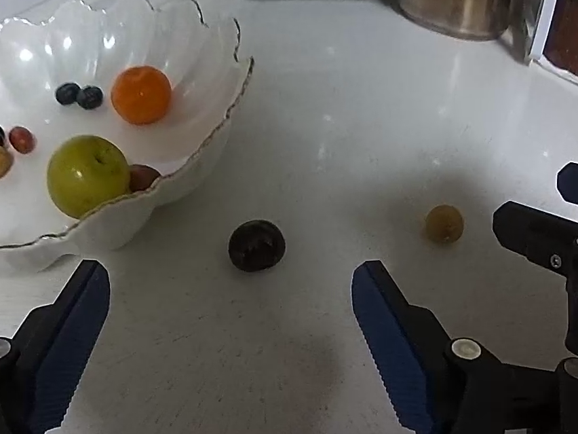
Query: In the camera's view, should the gripper head left or right to get from the dark round fruit seen at column 258, row 246 to the small yellow-brown fruit seen at column 442, row 225?
[A] left [B] right
Result: B
Query: In an unmirrored copy of the camera image, which side of the small yellow-brown fruit seen at column 442, row 225 would the dark round fruit seen at column 258, row 246 appear on: left or right?
[A] left [B] right
Result: A
Query: Looking at this photo's reflection in a mirror, which side of the picture is the green apple on, right or left?
[A] right [B] left
Result: A
Query: Moving your eyes downward from the top of the picture, which do you hit first: the green apple or the dark round fruit seen at column 258, row 246?
[A] the dark round fruit [B] the green apple
Result: B
